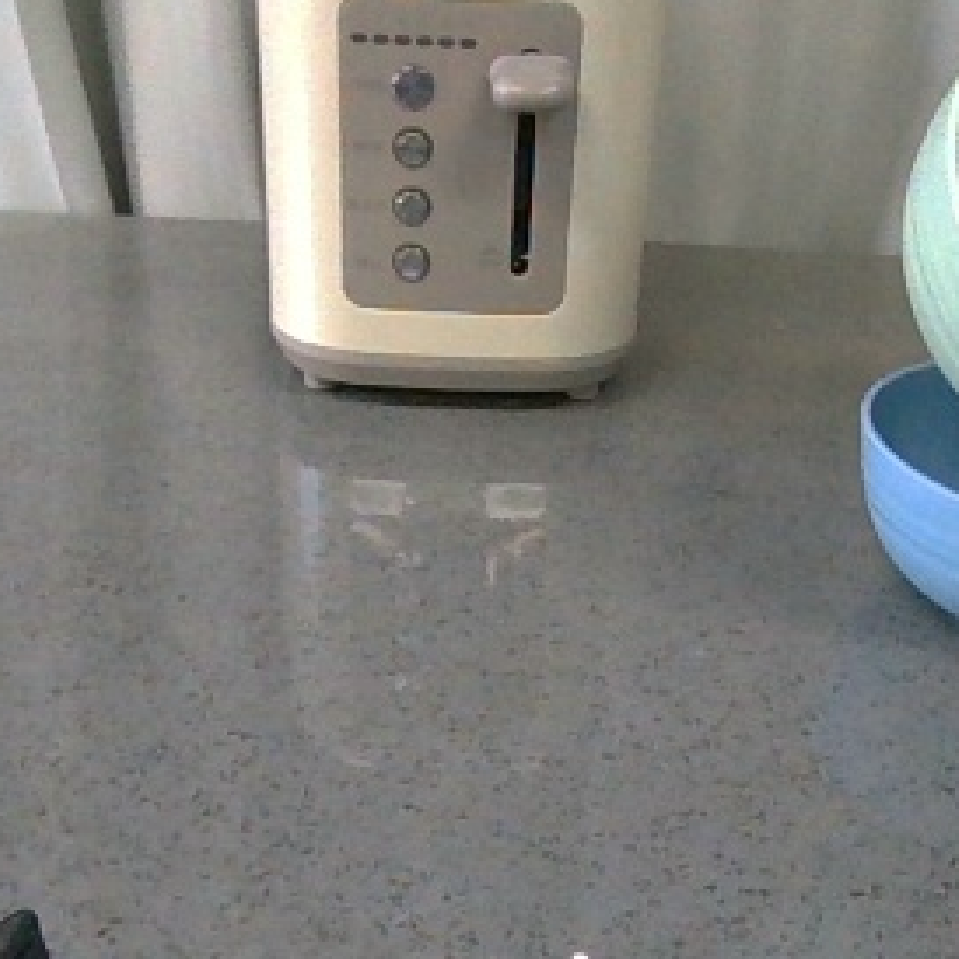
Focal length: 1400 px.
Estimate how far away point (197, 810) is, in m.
0.350
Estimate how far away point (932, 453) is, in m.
0.481
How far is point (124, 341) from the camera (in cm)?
63.4
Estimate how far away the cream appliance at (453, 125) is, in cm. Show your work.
Real size: about 14.2 cm
Opposite edges: (263, 118), (648, 133)
Size in the image = sqrt((648 - 263)^2 + (133 - 118)^2) = 385 px
Depth = focal length * real size / size in the image = 1400 * 14.2 / 385 = 51.6 cm
